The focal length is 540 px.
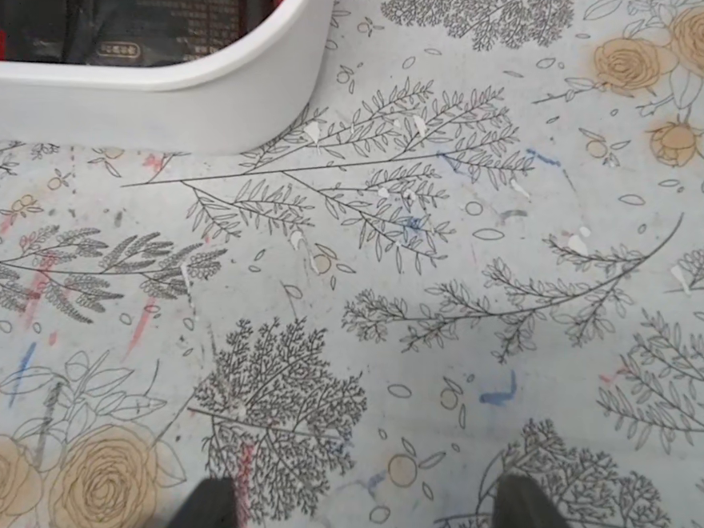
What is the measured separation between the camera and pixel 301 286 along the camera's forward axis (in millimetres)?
205

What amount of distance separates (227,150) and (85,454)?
0.113 m

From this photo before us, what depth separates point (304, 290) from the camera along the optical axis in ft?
0.672

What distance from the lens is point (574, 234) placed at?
20.0 centimetres

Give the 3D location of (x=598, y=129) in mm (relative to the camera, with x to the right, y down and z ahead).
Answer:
(101, -52, 213)

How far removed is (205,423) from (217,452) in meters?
0.010

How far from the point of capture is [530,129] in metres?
0.216

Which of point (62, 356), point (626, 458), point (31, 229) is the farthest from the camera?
point (31, 229)

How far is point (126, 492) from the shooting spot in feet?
0.617

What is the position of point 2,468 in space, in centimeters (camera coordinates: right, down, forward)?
(-12.0, 6.4, 19.6)

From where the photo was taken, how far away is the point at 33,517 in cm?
18.9

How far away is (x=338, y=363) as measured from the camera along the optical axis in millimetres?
194

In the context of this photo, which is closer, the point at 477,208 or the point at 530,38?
the point at 477,208

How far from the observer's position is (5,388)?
205 millimetres

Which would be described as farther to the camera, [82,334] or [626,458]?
[82,334]

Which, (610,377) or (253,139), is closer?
(610,377)

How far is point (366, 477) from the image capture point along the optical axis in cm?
18.1

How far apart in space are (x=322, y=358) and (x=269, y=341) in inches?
0.81

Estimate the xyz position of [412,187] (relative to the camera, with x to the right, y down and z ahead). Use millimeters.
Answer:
(24, -29, 214)

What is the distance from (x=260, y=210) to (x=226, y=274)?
1.07 inches

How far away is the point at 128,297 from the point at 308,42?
11.4cm

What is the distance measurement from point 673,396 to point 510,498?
4.55 inches

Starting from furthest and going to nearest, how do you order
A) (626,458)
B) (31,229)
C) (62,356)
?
(31,229) > (62,356) > (626,458)
